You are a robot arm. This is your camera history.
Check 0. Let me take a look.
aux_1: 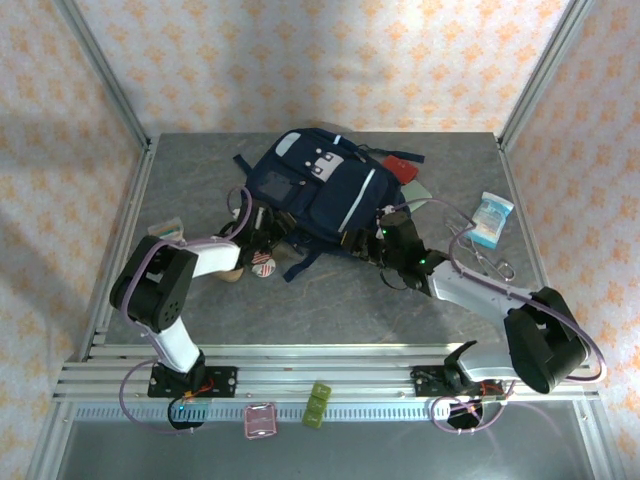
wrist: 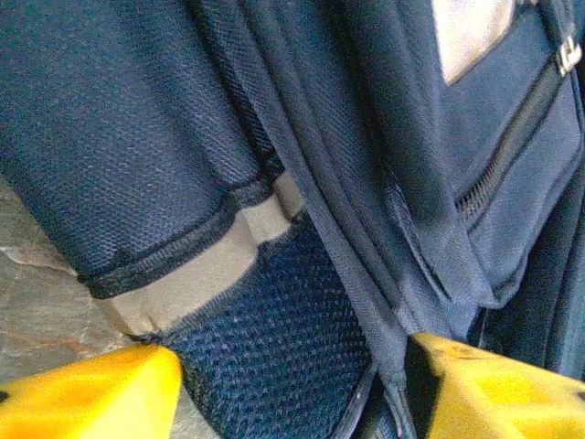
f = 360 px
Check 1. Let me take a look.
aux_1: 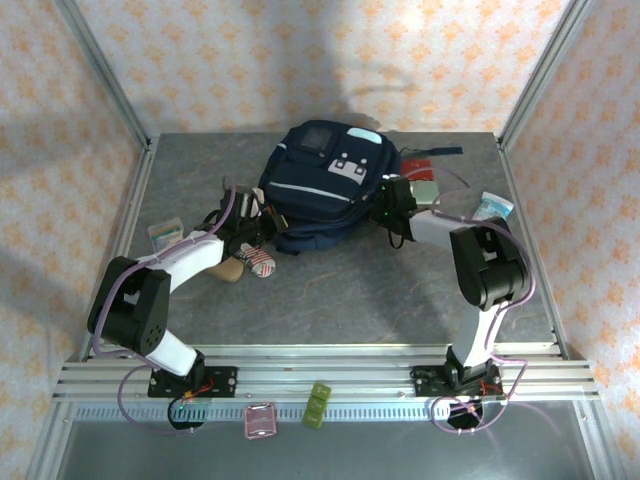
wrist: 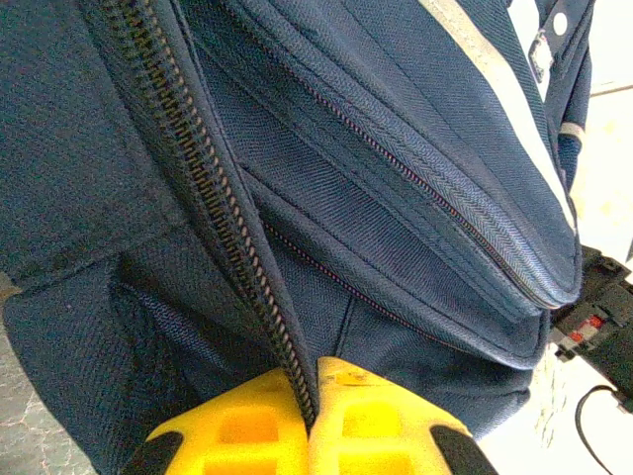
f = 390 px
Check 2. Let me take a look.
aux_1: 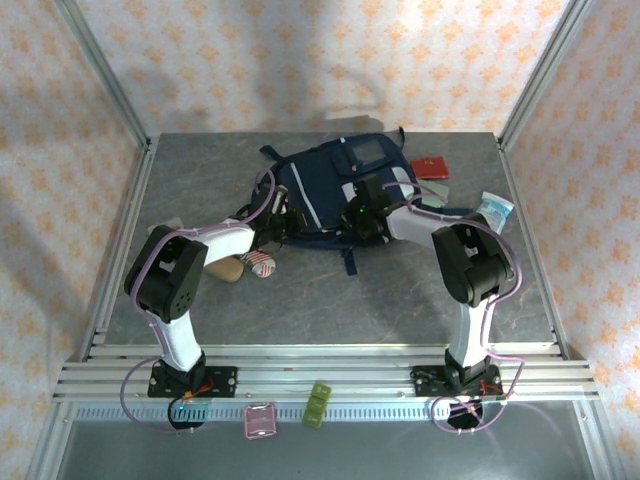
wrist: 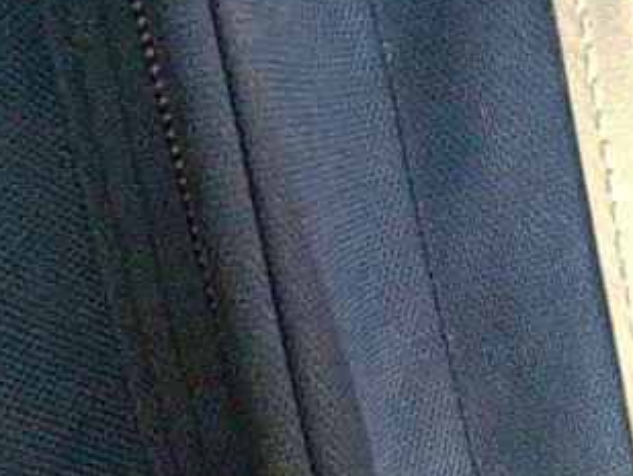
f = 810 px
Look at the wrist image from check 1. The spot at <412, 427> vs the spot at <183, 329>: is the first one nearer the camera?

yes

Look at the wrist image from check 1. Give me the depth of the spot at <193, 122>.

roughly 6.4 centimeters

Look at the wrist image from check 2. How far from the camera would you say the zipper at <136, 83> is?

roughly 8.4 centimeters

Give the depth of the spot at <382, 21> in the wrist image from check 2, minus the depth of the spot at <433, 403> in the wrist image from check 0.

3.2 centimeters

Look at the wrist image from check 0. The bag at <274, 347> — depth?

roughly 9.1 centimeters

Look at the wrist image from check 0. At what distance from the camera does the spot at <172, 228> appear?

roughly 7.8 centimeters

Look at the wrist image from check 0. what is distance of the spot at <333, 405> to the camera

roughly 9.7 centimeters

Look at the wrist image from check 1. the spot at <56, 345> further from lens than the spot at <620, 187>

no

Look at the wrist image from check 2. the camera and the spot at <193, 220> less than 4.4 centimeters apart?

no

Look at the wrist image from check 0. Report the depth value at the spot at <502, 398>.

roughly 6.9 centimeters

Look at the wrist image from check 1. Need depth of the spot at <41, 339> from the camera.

roughly 8.1 centimeters

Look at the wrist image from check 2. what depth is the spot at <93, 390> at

roughly 9.4 centimeters

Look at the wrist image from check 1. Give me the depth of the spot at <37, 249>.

roughly 8.0 centimeters

